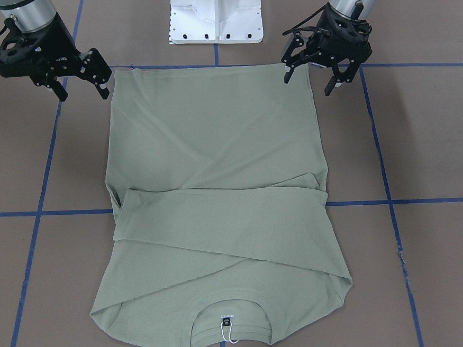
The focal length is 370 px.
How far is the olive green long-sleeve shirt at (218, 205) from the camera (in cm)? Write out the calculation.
Real span ≈ 48.3 cm
Endpoints: (109, 205), (326, 205)
Span in the image = 326 − 109 = 217 px
Distance = focal length × real span / span in the image = 370 × 48.3 / 217 = 82.4 cm
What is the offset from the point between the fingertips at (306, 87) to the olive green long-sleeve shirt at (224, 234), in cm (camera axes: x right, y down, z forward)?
-17.3, 31.4, 3.6
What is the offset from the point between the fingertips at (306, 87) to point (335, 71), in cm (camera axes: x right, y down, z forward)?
4.9, -2.1, -5.2
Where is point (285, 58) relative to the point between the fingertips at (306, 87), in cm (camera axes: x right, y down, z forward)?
-5.0, -4.4, -5.8
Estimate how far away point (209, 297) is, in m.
0.750
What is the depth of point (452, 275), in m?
0.790
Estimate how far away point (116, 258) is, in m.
0.761
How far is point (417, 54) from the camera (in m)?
1.053
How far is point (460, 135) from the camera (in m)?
0.941
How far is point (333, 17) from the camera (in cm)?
63.6
